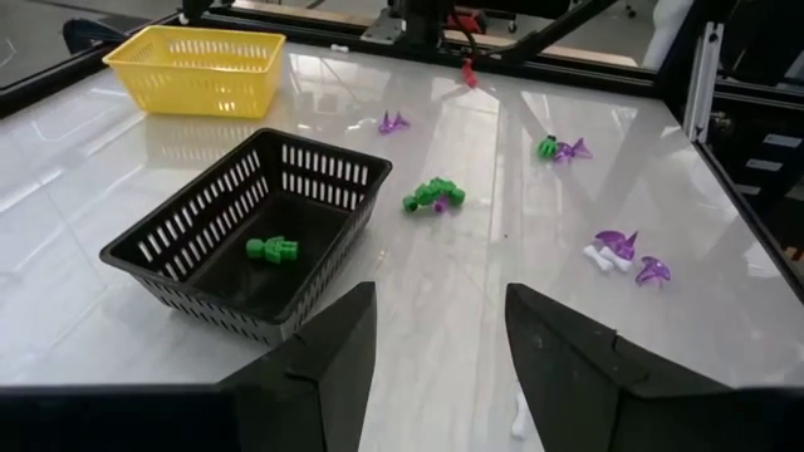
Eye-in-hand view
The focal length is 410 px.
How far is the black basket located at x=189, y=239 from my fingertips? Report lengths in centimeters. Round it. 21
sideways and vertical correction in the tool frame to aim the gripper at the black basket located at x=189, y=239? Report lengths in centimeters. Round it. left 15, then down 4
